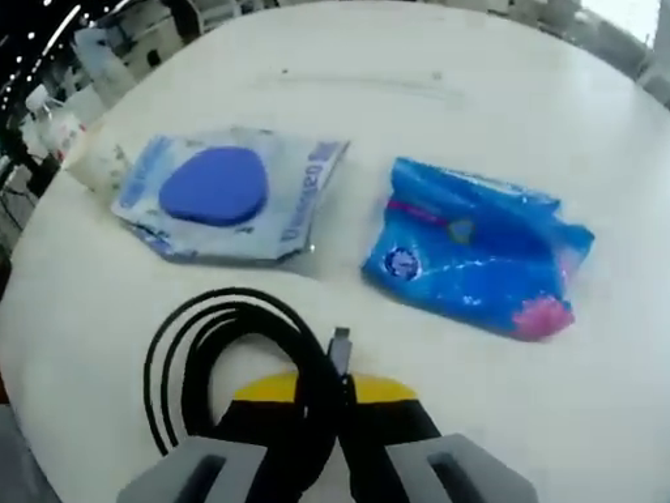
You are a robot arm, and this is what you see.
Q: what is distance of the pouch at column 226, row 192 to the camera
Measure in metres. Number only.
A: 0.194
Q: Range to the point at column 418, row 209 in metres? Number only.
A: 0.144
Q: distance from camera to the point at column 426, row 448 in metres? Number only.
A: 0.057
